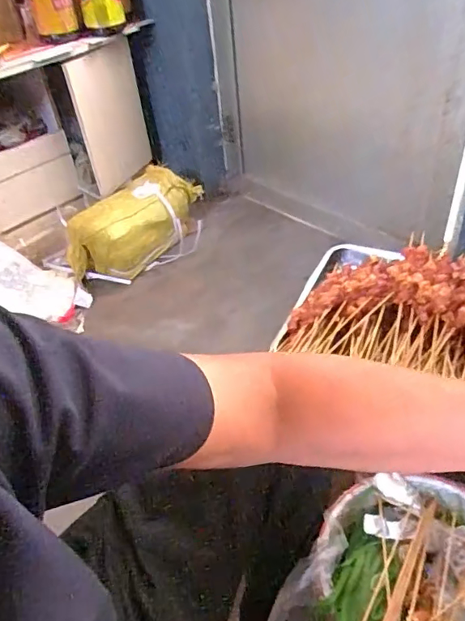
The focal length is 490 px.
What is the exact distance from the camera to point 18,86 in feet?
3.825

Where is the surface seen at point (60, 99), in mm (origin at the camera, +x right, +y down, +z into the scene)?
(-441, -540, 1263)

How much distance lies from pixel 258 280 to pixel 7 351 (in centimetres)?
115.4

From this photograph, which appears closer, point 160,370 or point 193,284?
point 160,370

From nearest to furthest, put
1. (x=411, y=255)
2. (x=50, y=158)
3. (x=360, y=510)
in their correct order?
1. (x=360, y=510)
2. (x=411, y=255)
3. (x=50, y=158)

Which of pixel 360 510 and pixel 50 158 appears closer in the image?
pixel 360 510

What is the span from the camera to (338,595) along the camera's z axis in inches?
22.01

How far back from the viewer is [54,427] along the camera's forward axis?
0.227 meters

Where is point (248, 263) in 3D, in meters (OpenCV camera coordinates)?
(0.044, -0.132, 1.373)

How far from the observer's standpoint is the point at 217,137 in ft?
5.295

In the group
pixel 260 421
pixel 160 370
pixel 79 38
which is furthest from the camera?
pixel 79 38

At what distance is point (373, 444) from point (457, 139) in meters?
1.019

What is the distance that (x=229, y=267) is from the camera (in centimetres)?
136.2

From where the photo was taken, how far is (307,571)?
0.577m

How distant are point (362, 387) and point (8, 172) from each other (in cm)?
126.2

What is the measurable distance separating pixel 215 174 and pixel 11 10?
77.5cm

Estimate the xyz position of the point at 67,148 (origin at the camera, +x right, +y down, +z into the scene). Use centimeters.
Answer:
(-45.2, -44.3, 135.2)

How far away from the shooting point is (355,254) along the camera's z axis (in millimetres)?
939

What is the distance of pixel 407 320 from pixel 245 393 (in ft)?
1.405

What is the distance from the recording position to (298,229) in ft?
4.871

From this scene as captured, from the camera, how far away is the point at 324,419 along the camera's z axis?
0.315 m

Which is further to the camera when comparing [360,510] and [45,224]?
[45,224]

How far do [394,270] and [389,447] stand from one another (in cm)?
44.5
